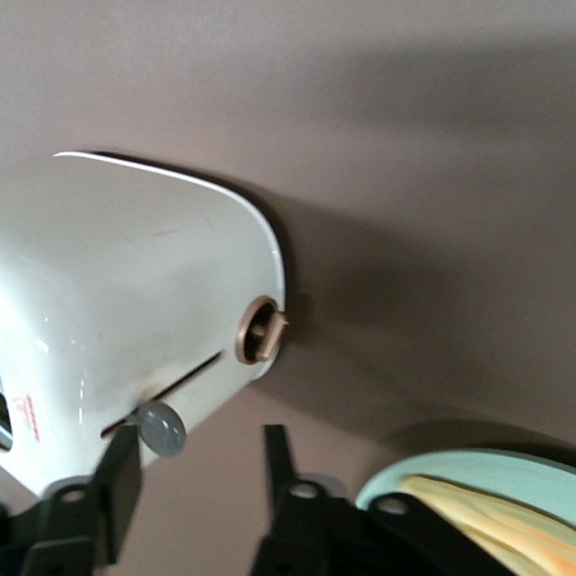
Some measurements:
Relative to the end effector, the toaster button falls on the left.
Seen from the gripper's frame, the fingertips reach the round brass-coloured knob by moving 0.9 in right, 0.2 in up and 4.7 in forward.
